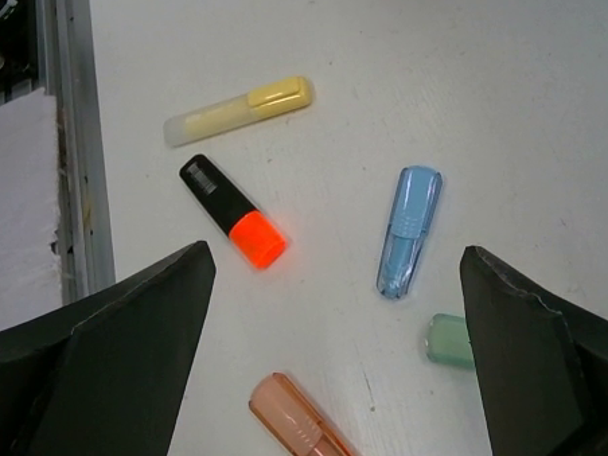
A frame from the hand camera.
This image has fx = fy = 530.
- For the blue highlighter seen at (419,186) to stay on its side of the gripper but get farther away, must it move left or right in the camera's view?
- right
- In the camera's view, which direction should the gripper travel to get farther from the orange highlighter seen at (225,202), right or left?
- right
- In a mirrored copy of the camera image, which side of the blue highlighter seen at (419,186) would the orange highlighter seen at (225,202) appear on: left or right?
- right
